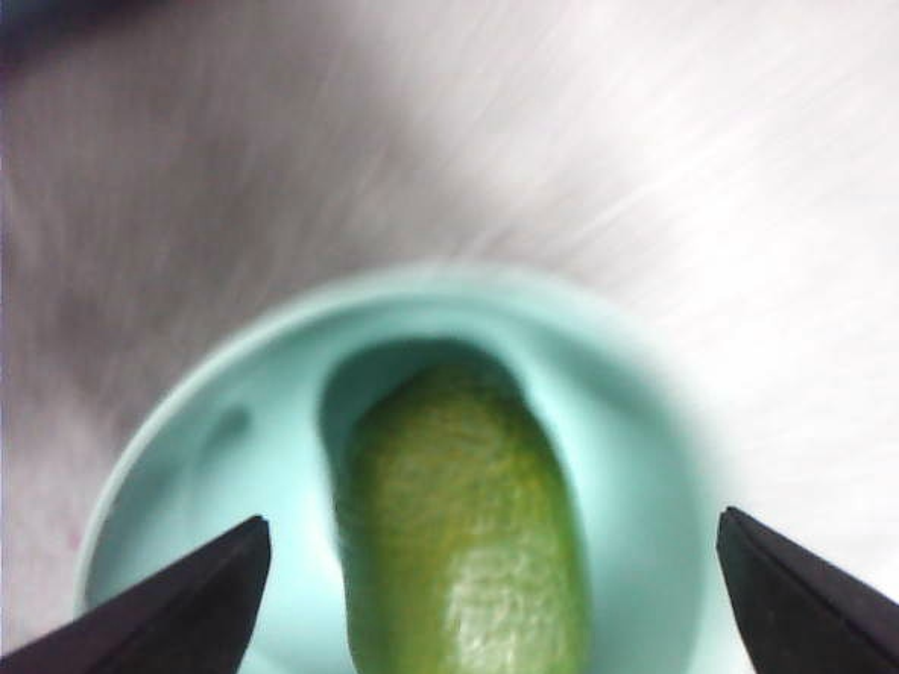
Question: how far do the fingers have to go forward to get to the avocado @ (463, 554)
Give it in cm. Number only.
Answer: 1.6

